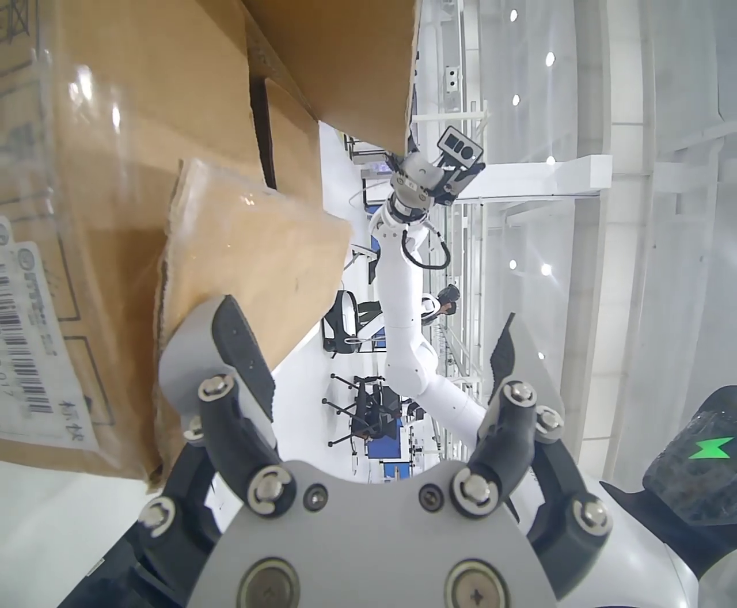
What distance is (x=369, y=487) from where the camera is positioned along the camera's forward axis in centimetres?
6.2

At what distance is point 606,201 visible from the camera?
5.154 meters

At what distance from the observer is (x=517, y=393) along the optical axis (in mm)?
79

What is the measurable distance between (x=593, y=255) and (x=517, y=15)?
5204 millimetres

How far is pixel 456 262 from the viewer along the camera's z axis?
6.852 meters

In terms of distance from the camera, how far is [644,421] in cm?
511.9

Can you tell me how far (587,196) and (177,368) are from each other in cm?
722.7

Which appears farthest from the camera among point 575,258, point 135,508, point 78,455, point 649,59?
point 575,258

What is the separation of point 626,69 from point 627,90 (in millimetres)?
343

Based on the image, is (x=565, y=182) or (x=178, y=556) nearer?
(x=178, y=556)

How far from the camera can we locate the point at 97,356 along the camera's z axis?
0.082 meters

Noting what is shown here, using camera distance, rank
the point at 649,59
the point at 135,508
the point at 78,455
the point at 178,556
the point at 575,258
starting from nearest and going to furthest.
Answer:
the point at 178,556, the point at 78,455, the point at 135,508, the point at 649,59, the point at 575,258

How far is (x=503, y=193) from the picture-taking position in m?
5.452

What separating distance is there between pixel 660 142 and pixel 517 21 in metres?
3.665

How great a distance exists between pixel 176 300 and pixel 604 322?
753.5cm

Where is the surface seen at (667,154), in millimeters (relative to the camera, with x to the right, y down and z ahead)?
(5368, -2770, 4554)

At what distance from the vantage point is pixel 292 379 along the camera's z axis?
90.23 inches

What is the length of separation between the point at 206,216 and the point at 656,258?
7.841 meters

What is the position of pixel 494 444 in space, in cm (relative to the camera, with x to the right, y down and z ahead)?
(3.0, 3.6, 7.0)

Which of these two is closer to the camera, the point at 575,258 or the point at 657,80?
the point at 657,80

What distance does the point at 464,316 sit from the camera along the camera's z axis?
7040 millimetres

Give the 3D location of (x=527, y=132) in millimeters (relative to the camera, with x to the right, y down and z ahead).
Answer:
(3179, -3620, 5646)
